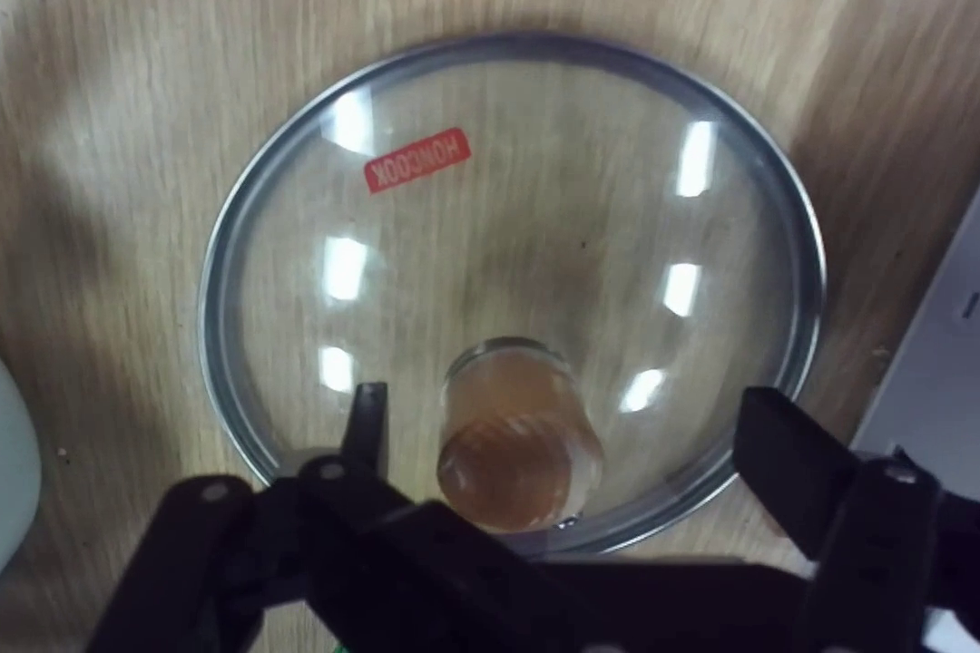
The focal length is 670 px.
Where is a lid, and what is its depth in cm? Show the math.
Location: (522, 187)
Edges: (226, 203), (807, 365)
Size in the image = sqrt((807 - 226)^2 + (365 - 203)^2) = 603 px
Physical size ≈ 17.0 cm
Depth = focal length * physical size / size in the image = 670 * 17.0 / 603 = 18.9 cm
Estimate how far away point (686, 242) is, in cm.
18.1
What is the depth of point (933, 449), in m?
0.17
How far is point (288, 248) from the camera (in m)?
0.19
